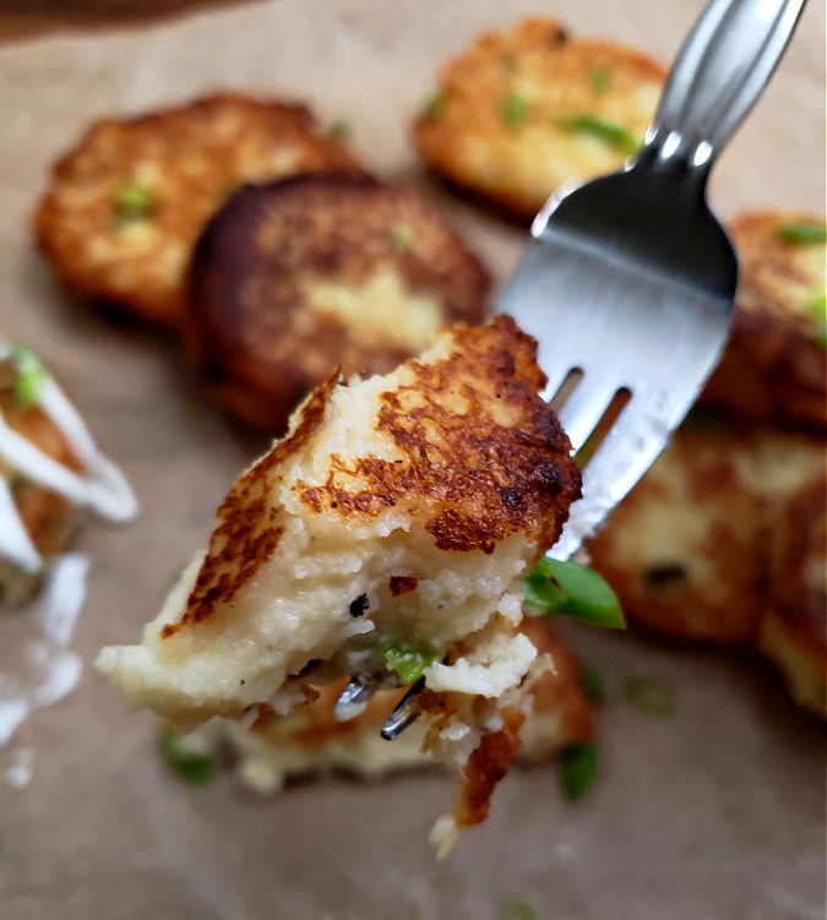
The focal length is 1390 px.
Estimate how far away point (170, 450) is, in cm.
21.9
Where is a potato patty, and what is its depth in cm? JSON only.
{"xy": [381, 559], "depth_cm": 13.4}
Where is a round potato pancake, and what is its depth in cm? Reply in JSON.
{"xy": [164, 194], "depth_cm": 23.9}
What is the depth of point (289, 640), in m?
0.132
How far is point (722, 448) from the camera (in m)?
0.217
